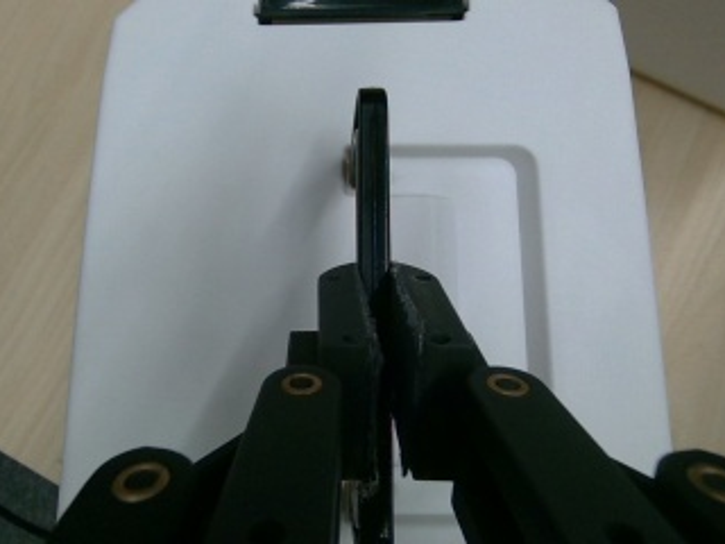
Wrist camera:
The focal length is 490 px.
(1) Distance of the thin black handle @ (372, 171) from camera < 70 mm? Not visible? Then just say "absent".
Solution: No.
(2) Depth estimate for point (295, 391), please. A rough figure will do.
Solution: Around 70 mm.
(3) Can you estimate how far point (311, 128) is from point (123, 139)? A rough figure will do.
Solution: Around 71 mm.
(4) Give the pixel coordinates of the white lid. Not visible? Then just say "absent".
Solution: (214, 227)
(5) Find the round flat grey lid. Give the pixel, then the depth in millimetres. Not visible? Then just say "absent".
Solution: absent
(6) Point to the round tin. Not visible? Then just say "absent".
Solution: absent
